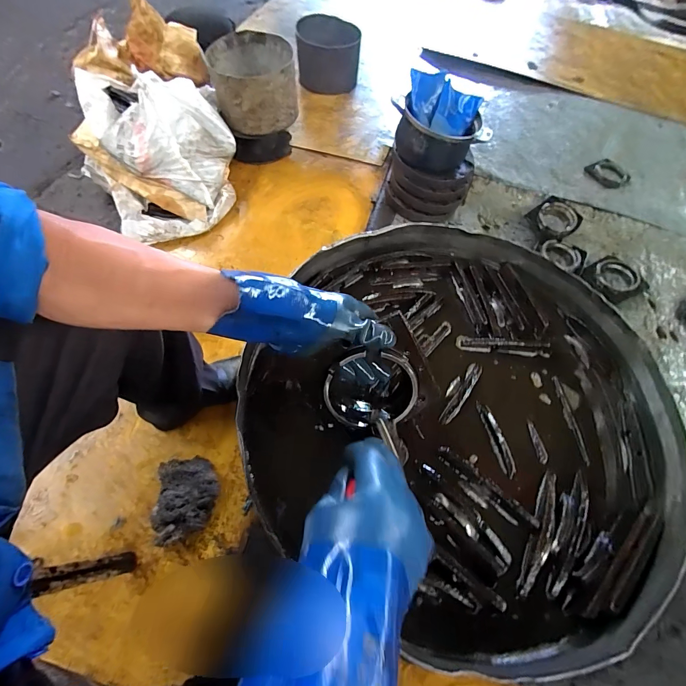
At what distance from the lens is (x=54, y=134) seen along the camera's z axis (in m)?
1.320

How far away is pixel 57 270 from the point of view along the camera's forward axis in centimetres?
31.1

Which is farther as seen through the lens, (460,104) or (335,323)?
(460,104)

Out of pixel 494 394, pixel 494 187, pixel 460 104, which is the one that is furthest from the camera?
pixel 494 187

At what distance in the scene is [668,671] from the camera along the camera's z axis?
618 millimetres

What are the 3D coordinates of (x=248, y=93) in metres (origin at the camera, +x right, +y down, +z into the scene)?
(-0.299, -0.787, 1.094)

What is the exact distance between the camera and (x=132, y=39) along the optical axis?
1.055m

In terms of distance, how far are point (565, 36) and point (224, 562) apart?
2871mm

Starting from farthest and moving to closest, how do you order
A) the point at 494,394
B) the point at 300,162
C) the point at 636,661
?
the point at 300,162, the point at 636,661, the point at 494,394

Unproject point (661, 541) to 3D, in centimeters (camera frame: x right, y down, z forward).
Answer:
(35.2, 21.9, 38.2)

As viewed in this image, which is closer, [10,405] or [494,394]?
[10,405]

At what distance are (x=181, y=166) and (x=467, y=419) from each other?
3.660 feet

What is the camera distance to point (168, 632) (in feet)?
2.178

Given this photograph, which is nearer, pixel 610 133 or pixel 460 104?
pixel 460 104

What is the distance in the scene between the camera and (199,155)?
3.647ft

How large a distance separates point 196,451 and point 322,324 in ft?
1.983

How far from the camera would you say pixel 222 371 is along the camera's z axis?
2.812 feet

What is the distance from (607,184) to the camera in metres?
1.352

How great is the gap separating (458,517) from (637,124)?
1.974m

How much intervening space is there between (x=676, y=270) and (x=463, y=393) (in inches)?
42.76

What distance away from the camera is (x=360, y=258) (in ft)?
2.071

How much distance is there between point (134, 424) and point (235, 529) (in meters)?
0.348

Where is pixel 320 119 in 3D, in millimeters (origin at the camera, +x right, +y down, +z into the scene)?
(-98, -952, 1473)
